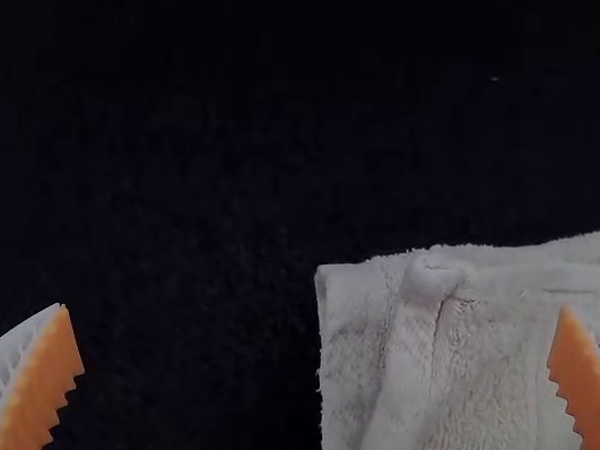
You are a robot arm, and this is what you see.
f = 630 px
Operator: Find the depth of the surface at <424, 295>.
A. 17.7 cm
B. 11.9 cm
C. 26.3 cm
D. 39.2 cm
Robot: A
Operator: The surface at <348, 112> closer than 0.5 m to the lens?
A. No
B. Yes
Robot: B
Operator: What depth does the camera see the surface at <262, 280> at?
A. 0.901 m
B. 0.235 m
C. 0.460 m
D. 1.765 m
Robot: B
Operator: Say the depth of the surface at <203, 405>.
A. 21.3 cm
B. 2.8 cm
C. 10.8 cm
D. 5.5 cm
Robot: A
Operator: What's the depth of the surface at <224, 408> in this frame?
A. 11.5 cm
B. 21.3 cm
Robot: B
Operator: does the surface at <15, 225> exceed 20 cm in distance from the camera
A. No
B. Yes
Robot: B
